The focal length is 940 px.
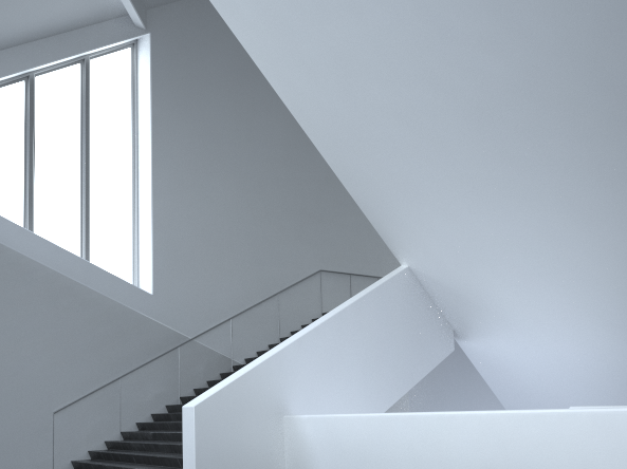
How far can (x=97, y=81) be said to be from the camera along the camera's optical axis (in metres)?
20.7

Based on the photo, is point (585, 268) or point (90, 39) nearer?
point (585, 268)

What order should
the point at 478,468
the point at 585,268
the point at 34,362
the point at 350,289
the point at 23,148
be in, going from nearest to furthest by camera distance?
the point at 478,468, the point at 585,268, the point at 34,362, the point at 23,148, the point at 350,289

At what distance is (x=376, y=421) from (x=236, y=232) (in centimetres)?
1118

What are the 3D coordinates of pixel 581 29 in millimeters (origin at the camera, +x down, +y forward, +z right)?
(-1941, 8908, 2530)

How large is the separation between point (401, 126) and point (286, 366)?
12.8 feet

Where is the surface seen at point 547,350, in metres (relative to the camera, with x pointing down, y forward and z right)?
(1.97, 15.82, 3.99)

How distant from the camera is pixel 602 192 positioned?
10.9m

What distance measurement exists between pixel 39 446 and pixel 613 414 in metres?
12.6

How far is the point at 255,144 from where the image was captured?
75.3ft

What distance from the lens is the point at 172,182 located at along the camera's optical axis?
2096 centimetres

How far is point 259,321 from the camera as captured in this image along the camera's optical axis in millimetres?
22164

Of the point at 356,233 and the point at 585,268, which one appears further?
the point at 356,233

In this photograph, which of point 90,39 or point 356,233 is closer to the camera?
point 90,39

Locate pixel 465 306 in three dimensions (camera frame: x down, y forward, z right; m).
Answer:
(1.31, 16.79, 2.74)

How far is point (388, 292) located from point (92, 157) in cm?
764

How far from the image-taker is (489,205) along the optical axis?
1304cm

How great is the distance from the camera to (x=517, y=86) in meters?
10.3

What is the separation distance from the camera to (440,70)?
36.6 feet

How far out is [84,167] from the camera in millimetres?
19986

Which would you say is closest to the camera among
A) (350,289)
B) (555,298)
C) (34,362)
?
(555,298)

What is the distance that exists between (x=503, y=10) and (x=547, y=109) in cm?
138

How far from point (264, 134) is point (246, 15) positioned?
32.2 ft
